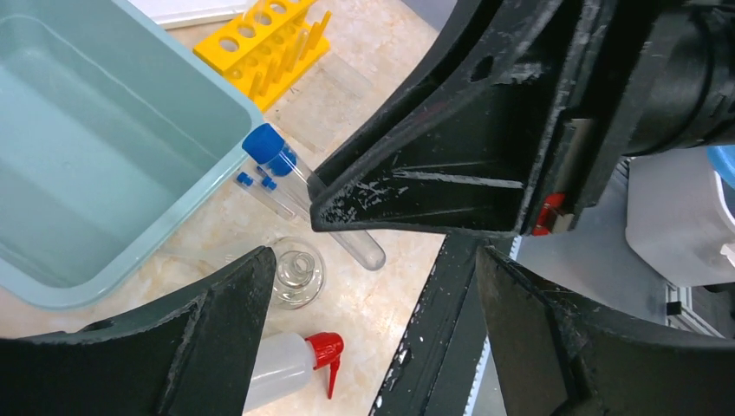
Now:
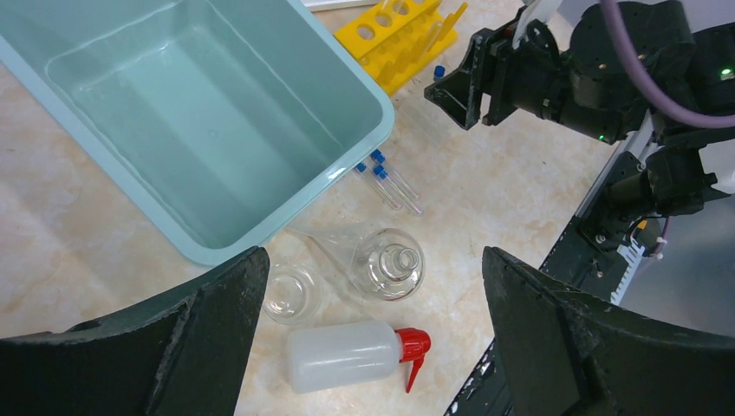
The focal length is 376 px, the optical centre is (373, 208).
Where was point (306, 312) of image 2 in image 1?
hidden
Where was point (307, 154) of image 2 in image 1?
[186, 175]
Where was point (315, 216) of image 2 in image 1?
[205, 238]
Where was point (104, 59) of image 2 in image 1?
out of view
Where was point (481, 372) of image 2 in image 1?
[399, 361]
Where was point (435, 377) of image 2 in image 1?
[355, 376]
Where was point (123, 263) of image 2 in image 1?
out of view
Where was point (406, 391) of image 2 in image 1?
[328, 397]
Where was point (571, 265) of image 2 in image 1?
[466, 244]
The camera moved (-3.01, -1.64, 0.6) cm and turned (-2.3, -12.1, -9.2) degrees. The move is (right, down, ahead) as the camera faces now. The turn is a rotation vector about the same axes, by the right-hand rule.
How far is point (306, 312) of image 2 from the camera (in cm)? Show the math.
Match in image 1: hidden, so can't triangulate
Estimated depth ≈ 40.7 cm
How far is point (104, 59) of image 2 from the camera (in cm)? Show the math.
Match in image 1: out of view, so can't triangulate
Estimated depth ≈ 39.0 cm
